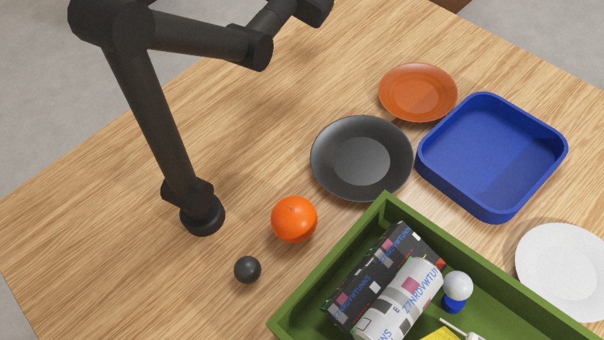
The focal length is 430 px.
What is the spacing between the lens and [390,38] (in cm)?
92.1

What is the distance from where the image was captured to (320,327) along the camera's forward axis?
24.91 inches

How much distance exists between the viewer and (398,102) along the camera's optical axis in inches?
32.56

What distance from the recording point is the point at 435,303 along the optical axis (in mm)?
634

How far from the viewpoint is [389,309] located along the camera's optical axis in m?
0.53

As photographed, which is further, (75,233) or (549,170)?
(75,233)

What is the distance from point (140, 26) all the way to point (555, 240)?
64.1 centimetres

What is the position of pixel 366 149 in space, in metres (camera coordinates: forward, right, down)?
(0.780, 0.116, -0.037)

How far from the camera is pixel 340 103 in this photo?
84.5cm

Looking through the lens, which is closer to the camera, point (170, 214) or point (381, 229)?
point (381, 229)

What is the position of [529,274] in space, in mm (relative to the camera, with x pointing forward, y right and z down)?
(635, 333, 152)

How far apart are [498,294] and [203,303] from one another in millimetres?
434

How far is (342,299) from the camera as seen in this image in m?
0.58

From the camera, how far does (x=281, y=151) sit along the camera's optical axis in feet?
2.63

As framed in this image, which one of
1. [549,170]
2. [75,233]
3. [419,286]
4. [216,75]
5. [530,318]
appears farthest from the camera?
[216,75]

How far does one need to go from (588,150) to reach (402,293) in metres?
0.45

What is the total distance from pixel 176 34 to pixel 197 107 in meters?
0.41
